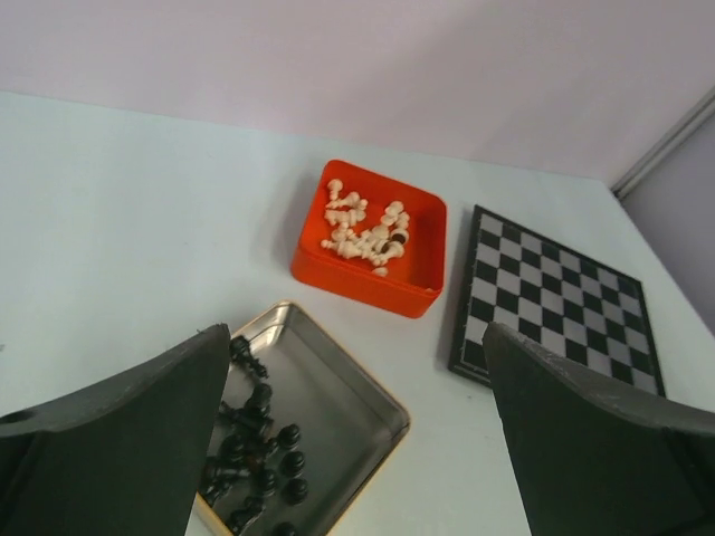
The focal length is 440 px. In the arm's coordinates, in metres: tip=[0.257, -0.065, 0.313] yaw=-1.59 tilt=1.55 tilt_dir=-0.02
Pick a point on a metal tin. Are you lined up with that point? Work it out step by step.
Metal tin: pixel (380, 403)
Going straight down, the gripper lands at: (256, 496)
Gap right in the picture ≈ 0.108 m
Gap up in the picture ≈ 0.087 m
Picture right, in the arm's axes = (cos(yaw), sin(yaw)) = (cos(-1.59), sin(-1.59)) = (-0.019, -1.000)
Picture up, in the arm's axes = (-sin(yaw), cos(yaw)) = (1.000, -0.019)
Move = gap right × picture right + gap up × picture up = 0.108 × (-0.019, -1.000) + 0.087 × (1.000, -0.019) = (0.085, -0.110) m
Target = tip + move = (0.257, -0.065) + (0.085, -0.110) = (0.342, -0.175) m
Length of the move = √(0.085² + (-0.110)²) = 0.139 m
Lined up (within 0.02 m)? 0.139 ≥ 0.02, so no
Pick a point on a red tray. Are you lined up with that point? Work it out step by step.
Red tray: pixel (358, 284)
Going straight down, the gripper lands at: (256, 496)
Gap right in the picture ≈ 0.084 m
Gap up in the picture ≈ 0.228 m
Picture right, in the arm's axes = (cos(yaw), sin(yaw)) = (cos(-1.59), sin(-1.59)) = (-0.019, -1.000)
Picture up, in the arm's axes = (-sin(yaw), cos(yaw)) = (1.000, -0.019)
Move = gap right × picture right + gap up × picture up = 0.084 × (-0.019, -1.000) + 0.228 × (1.000, -0.019) = (0.226, -0.088) m
Target = tip + move = (0.257, -0.065) + (0.226, -0.088) = (0.483, -0.153) m
Length of the move = √(0.226² + (-0.088)²) = 0.243 m
Lined up (within 0.02 m)? 0.243 ≥ 0.02, so no
